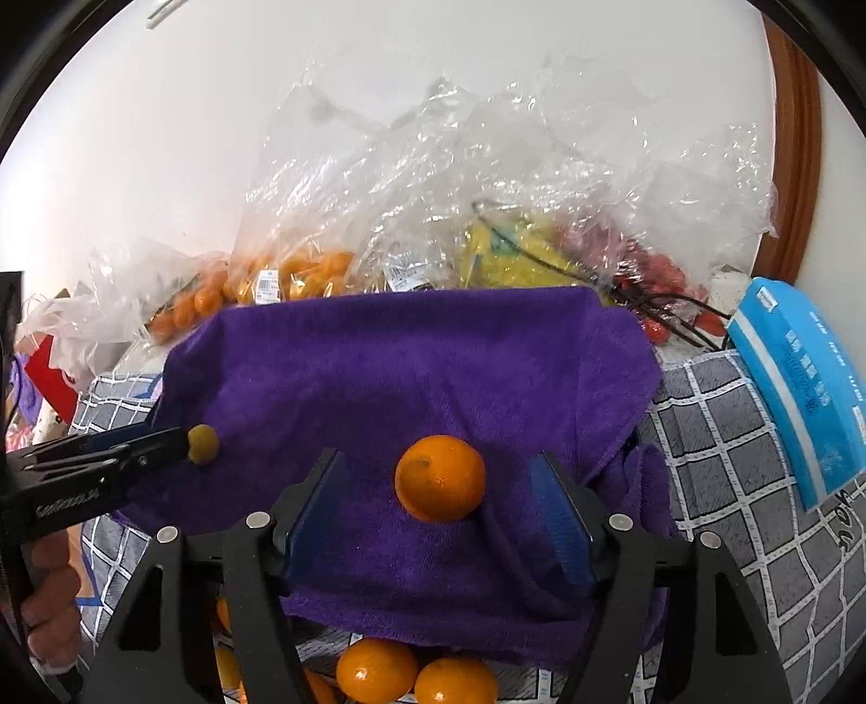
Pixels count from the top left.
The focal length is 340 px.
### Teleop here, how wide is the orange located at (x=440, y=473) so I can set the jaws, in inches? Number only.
1.6

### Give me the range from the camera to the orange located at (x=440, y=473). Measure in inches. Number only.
5.4

